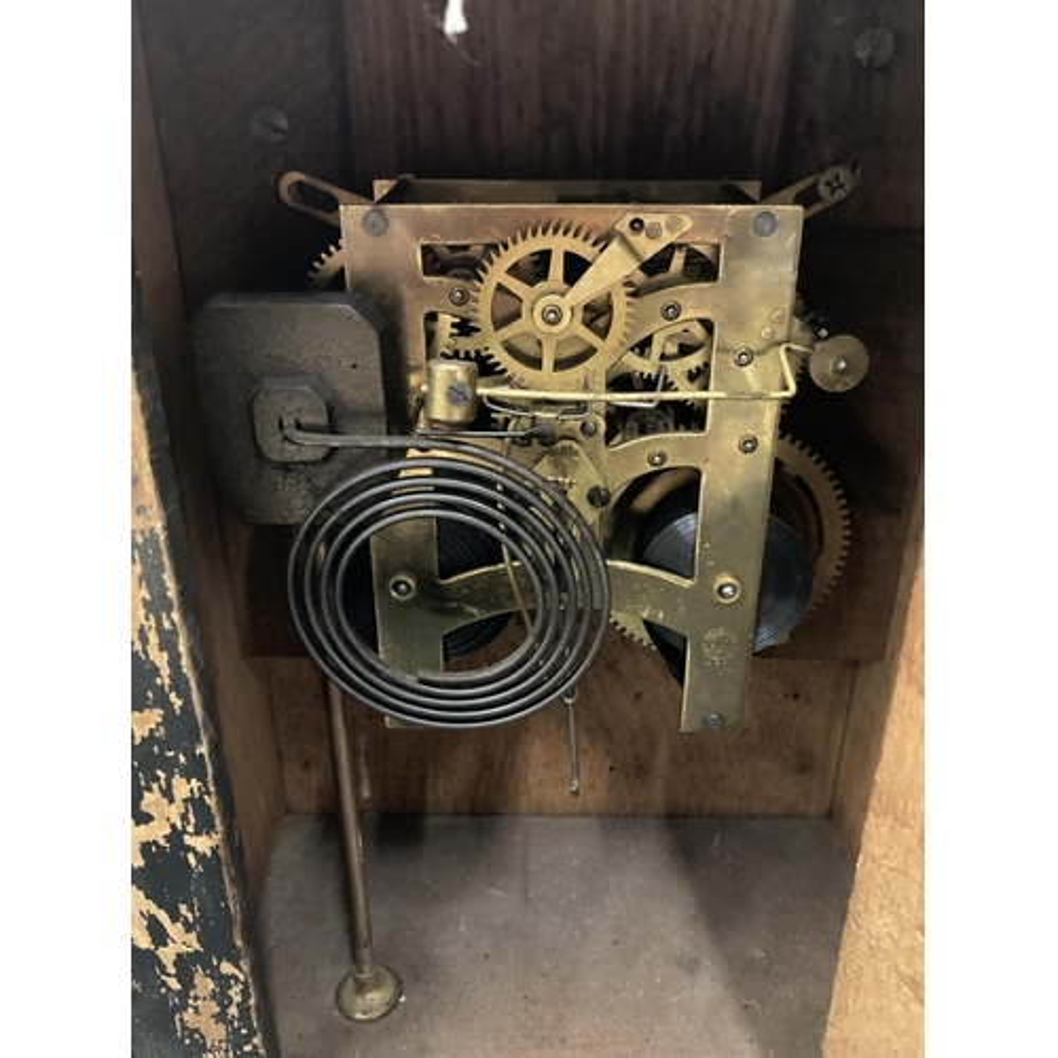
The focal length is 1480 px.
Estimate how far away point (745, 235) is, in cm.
34.5
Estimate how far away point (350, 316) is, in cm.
34.4
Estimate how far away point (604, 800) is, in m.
0.499
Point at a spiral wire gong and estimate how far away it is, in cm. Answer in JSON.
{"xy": [500, 521], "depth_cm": 35.3}
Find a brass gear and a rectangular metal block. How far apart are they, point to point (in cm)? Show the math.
Brass gear: pixel (798, 508), depth ≈ 41.7 cm
Rectangular metal block: pixel (286, 388), depth ≈ 35.0 cm
Difference across the image ≈ 13.6 cm
Depth difference = 41.7 − 35.0 = 6.7 cm
Total distance = √(difference across the image² + depth difference²) = √(13.6² + 6.7²) = 15.2 cm
